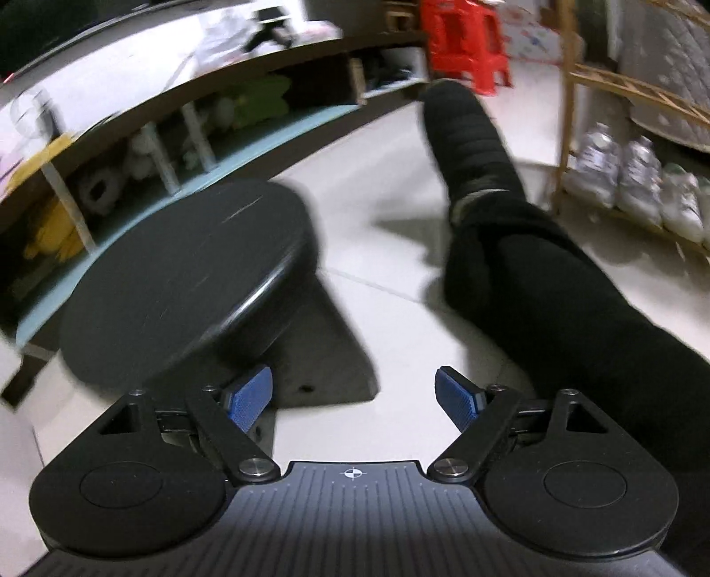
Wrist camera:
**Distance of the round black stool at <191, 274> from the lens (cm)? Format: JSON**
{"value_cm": 16.3}

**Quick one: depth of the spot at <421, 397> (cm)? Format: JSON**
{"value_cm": 29.8}

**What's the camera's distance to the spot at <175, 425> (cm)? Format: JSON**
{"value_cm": 8.2}

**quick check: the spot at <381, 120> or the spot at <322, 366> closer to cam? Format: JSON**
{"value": "spot at <322, 366>"}

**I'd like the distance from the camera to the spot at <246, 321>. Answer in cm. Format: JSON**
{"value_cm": 13.8}

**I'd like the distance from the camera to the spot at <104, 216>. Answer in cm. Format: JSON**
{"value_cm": 59.1}

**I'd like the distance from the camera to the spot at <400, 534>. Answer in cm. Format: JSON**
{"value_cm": 4.3}

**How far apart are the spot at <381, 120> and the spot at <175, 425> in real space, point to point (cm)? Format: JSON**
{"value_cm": 111.7}

